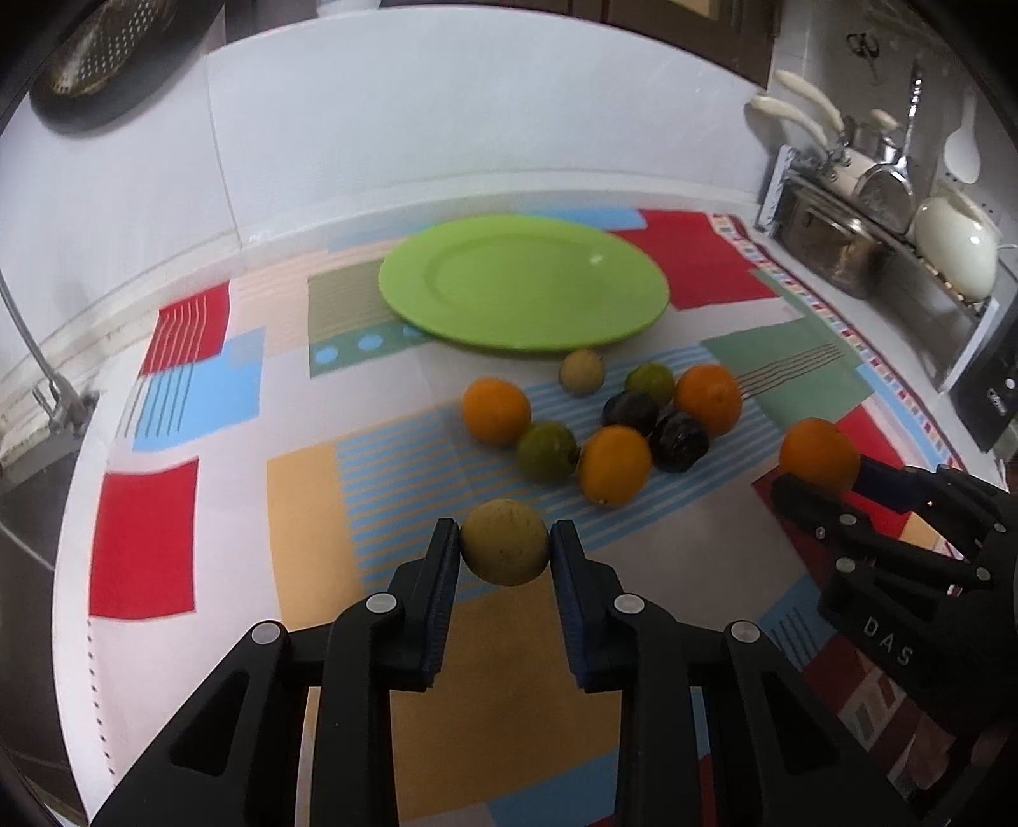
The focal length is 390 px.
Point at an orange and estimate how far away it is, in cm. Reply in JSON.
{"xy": [613, 469], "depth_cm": 15.7}
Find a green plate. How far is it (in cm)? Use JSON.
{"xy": [514, 282], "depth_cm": 28.3}
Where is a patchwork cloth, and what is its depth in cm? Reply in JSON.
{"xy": [291, 451], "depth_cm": 18.6}
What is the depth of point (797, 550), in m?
0.155
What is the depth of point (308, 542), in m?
0.155
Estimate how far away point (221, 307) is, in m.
0.265
